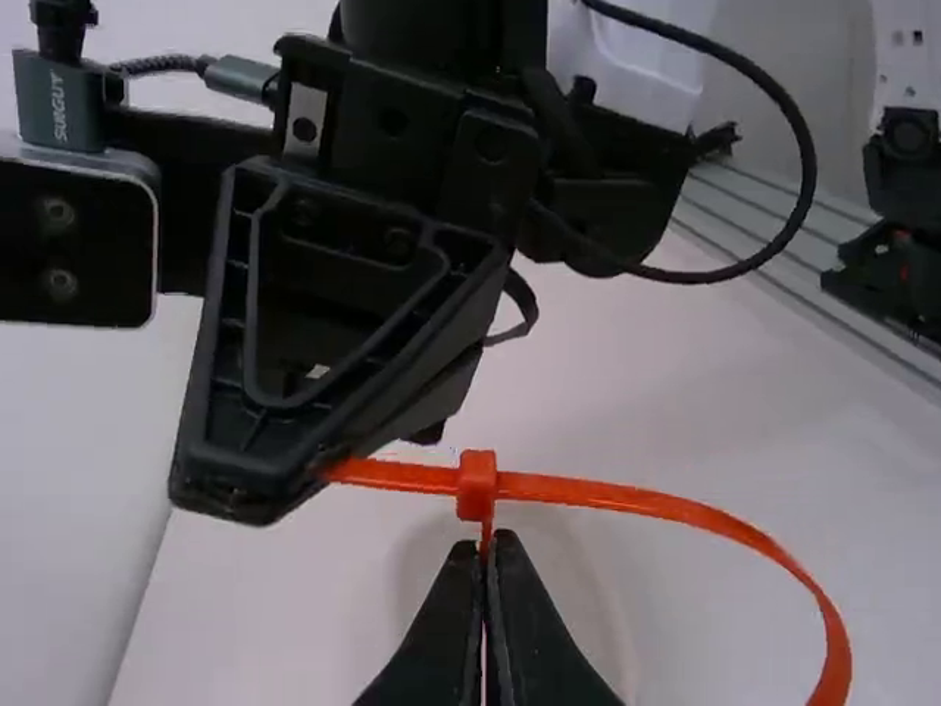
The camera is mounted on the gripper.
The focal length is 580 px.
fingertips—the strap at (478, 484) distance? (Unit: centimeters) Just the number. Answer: 2.3
